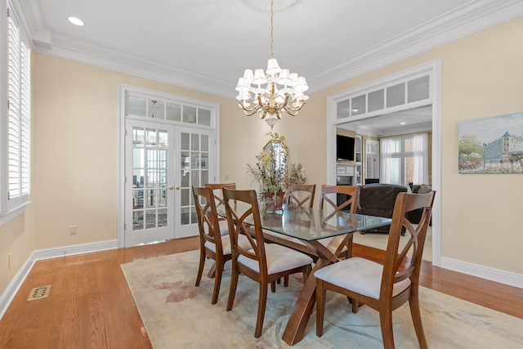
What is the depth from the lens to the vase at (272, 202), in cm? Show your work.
Edges: (263, 201), (283, 201)
Physical size across the line of sight ≈ 20.7 cm
Size in pixels = 283 - 263 = 20 px
Focal length ≈ 250 px
Distance = focal length · physical size / size in pixels = 250 · 20.7 / 20 = 258.8 cm
